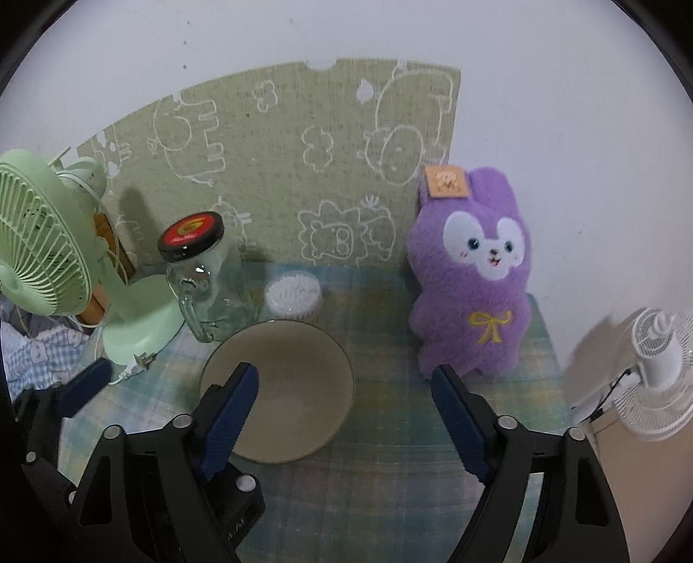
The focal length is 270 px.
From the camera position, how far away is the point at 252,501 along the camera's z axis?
0.214 feet

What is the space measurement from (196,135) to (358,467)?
404 millimetres

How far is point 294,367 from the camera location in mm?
227

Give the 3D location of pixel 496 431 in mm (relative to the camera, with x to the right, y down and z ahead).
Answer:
(49, 44, 68)

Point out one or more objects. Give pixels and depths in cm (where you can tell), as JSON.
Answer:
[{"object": "bowl", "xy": [295, 390]}, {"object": "purple plush", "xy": [474, 282], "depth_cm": 21.5}]

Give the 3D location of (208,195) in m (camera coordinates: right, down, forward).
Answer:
(-0.185, -0.138, 0.311)

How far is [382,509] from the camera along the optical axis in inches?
6.73

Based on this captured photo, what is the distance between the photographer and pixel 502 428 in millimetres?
67

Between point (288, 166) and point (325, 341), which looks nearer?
point (325, 341)

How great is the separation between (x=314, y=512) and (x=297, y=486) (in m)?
0.03

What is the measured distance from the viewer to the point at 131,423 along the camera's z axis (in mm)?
211

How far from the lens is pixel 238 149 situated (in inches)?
10.41

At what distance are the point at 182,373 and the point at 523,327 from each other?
15.02 inches

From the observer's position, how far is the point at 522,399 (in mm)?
231

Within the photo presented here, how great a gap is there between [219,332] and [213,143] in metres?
0.23

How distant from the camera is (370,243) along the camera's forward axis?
343 mm

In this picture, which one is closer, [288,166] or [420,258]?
[420,258]

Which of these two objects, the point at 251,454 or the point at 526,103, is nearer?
the point at 251,454
